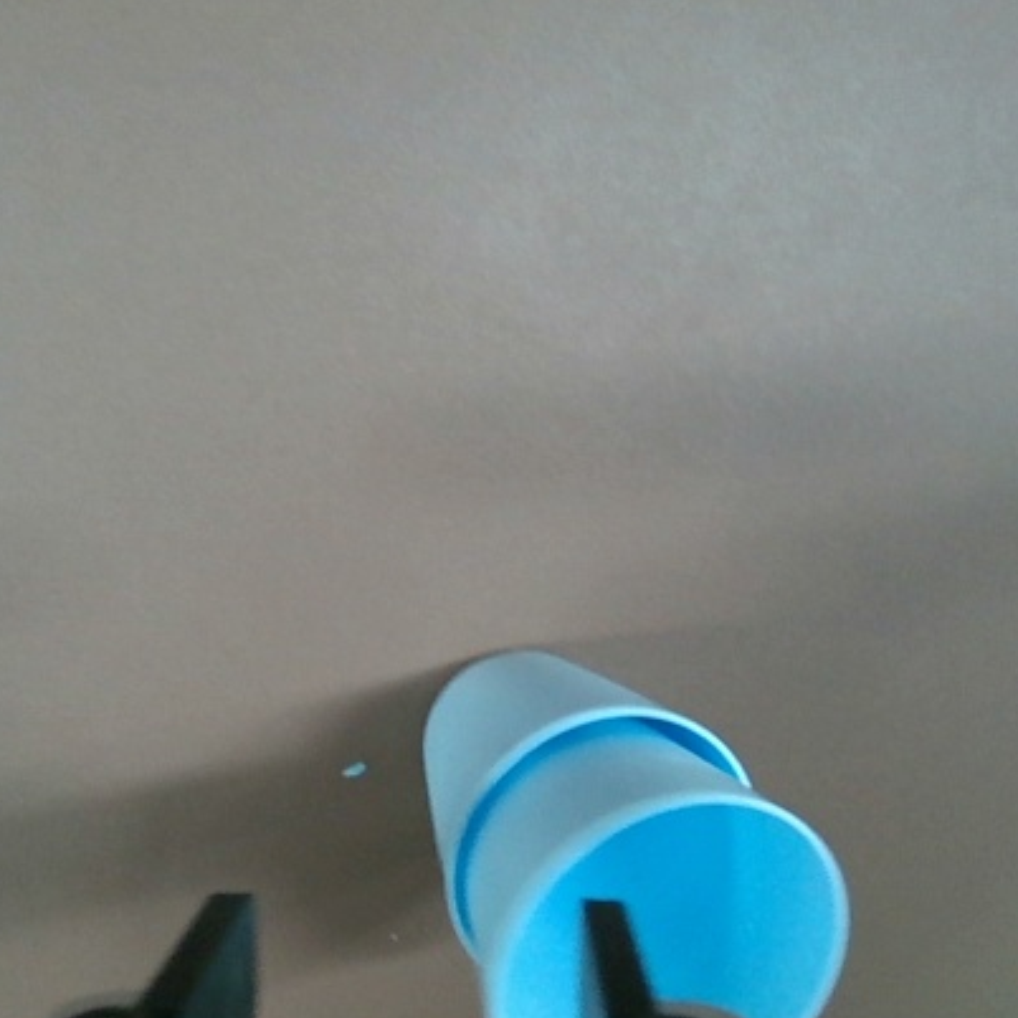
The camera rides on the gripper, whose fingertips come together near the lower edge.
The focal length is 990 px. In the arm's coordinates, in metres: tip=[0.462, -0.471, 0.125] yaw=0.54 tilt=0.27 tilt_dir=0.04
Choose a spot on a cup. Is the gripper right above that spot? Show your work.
Cup: pixel (578, 791)
Going straight down, the gripper lands at: (334, 731)
Gap right in the picture ≈ 0.040 m
Gap up in the picture ≈ 0.017 m, after correcting for the viewing angle (in raw pixels, the point is below the landing spot)
Picture right, in the arm's axes = (cos(yaw), sin(yaw)) = (cos(0.54), sin(0.54)) = (0.858, 0.514)
Picture up, in the arm's axes = (-sin(yaw), cos(yaw)) = (-0.514, 0.858)
Move = gap right × picture right + gap up × picture up = 0.040 × (0.858, 0.514) + 0.017 × (-0.514, 0.858) = (0.026, 0.035) m
Goal = tip + move = (0.462, -0.471) + (0.026, 0.035) = (0.488, -0.436) m
Length of the move = √(0.026² + 0.035²) = 0.044 m
Lined up (within 0.02 m)? 0.044 ≥ 0.02, so no
